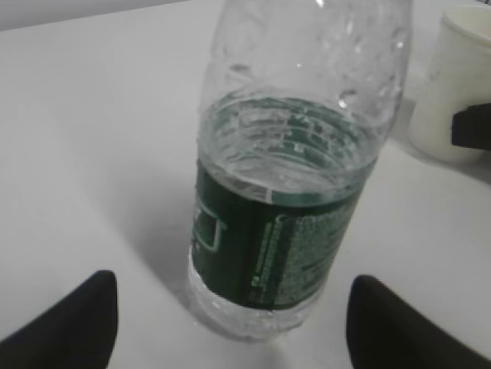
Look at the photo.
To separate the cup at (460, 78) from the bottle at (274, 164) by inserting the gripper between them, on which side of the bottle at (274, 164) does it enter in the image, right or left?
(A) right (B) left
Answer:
A
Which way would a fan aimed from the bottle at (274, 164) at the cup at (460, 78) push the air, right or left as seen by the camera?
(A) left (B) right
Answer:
B
